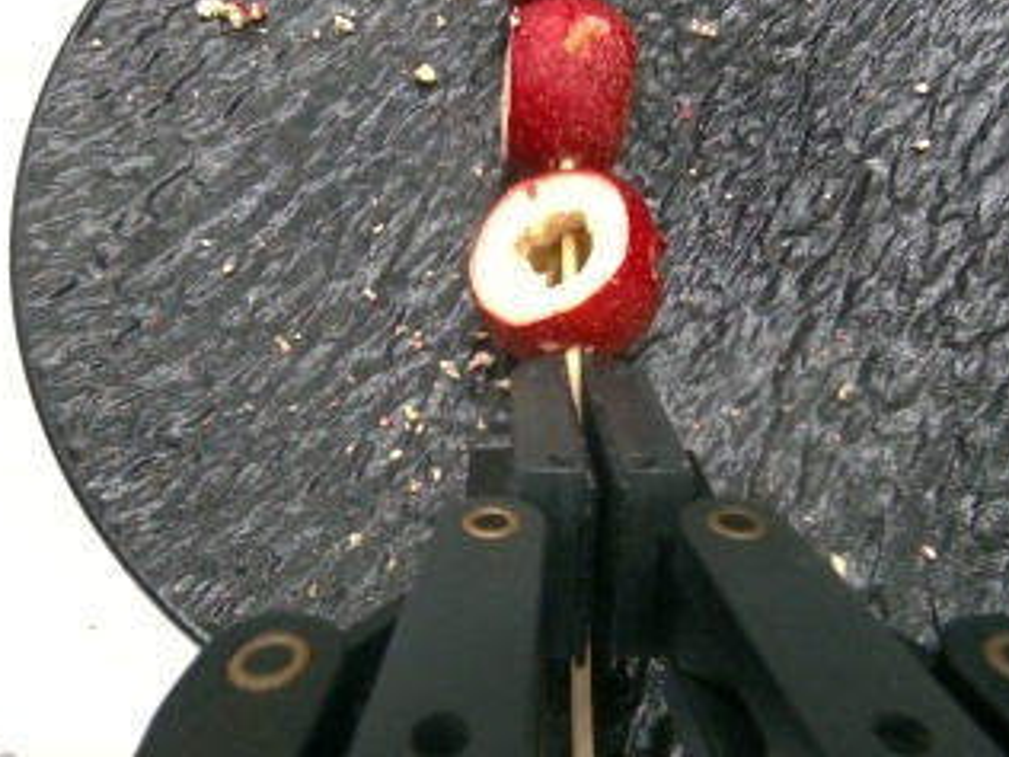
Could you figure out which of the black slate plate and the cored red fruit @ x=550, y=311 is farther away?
the black slate plate
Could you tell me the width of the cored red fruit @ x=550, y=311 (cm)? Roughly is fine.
~3 cm
